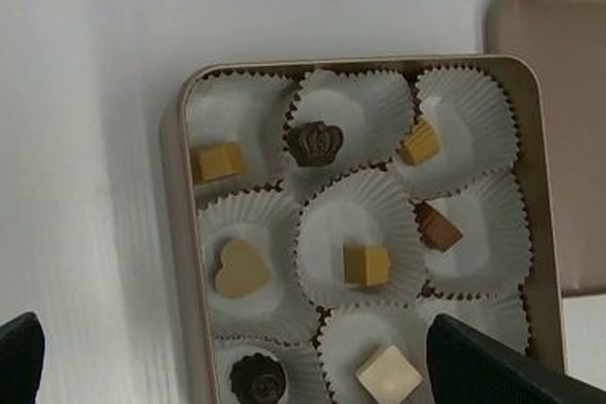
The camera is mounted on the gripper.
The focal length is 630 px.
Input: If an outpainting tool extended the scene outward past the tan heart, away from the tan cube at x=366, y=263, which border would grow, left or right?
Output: Left
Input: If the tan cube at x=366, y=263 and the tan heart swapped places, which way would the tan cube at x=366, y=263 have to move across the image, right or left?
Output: Left
